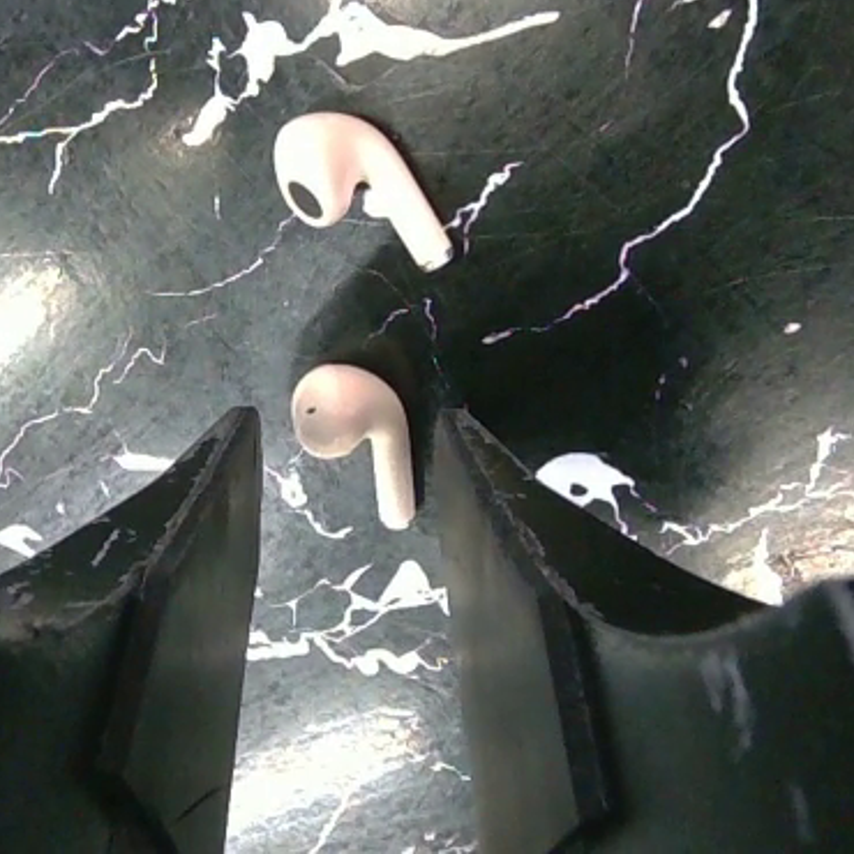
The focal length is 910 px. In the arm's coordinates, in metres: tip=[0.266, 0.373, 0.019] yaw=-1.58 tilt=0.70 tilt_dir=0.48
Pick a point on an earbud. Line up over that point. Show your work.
Earbud: at (328, 151)
Spot straight below the gripper: (352, 415)
Offset right in the image ≈ 0.001 m
Offset up in the image ≈ 0.046 m
Image right, in the arm's axes = (cos(yaw), sin(yaw)) = (cos(-1.58), sin(-1.58)) = (-0.009, -1.000)
Image up, in the arm's axes = (-sin(yaw), cos(yaw)) = (1.000, -0.009)
Move = offset right · image right + offset up · image up = 0.001 · (-0.009, -1.000) + 0.046 · (1.000, -0.009) = (0.046, -0.001) m
Goal = tip + move = (0.266, 0.373) + (0.046, -0.001) = (0.312, 0.372) m
Distance to move = √(0.046² + (-0.001)²) = 0.046 m
Already lined up (within 0.02 m)? 0.046 ≥ 0.02, so no
